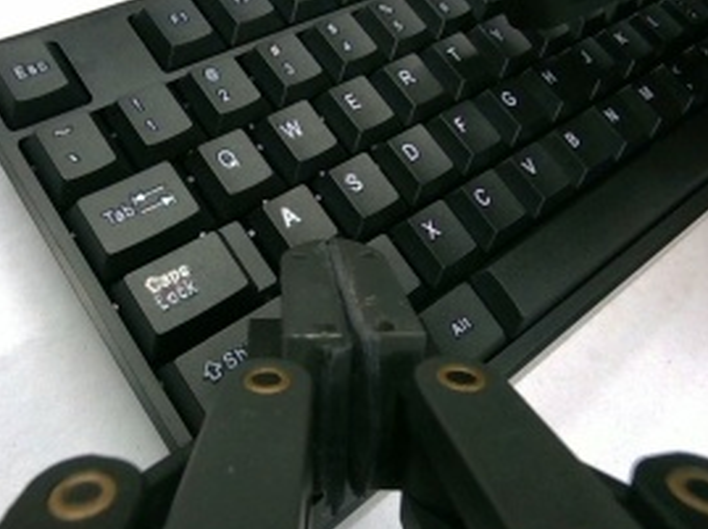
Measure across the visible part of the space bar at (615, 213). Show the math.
Physical size ≈ 1.6 cm
Edge pixels: (597, 188), (633, 237)
Size in pixels = √((633 − 597)² + (237 − 188)²) = 61 px
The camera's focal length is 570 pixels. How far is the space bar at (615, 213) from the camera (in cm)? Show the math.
Depth = focal length × physical size ÷ size in pixels = 570 × 1.6 ÷ 61 = 15.0 cm
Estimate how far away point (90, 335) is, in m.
0.13
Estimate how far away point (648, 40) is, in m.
0.18
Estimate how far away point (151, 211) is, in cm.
11.9
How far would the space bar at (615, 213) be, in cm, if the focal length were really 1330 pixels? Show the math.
Depth = focal length × physical size ÷ size in pixels = 1330 × 1.6 ÷ 61 = 34.9 cm
